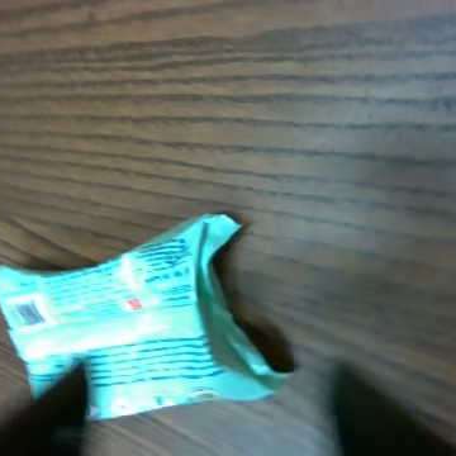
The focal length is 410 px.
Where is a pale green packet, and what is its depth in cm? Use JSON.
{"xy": [129, 316], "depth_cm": 15.7}
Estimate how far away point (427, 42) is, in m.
0.133
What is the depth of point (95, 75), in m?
0.186
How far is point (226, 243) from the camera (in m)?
0.168
